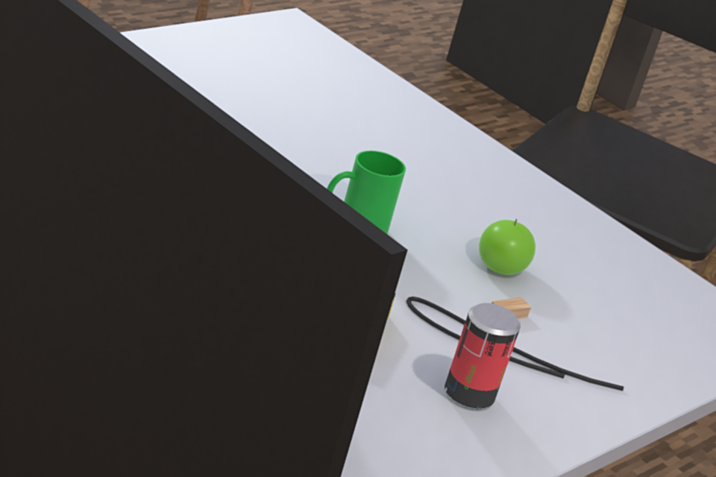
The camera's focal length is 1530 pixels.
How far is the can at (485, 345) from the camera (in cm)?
189.8
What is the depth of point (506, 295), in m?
2.154
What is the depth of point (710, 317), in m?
2.237
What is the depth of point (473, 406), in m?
1.893
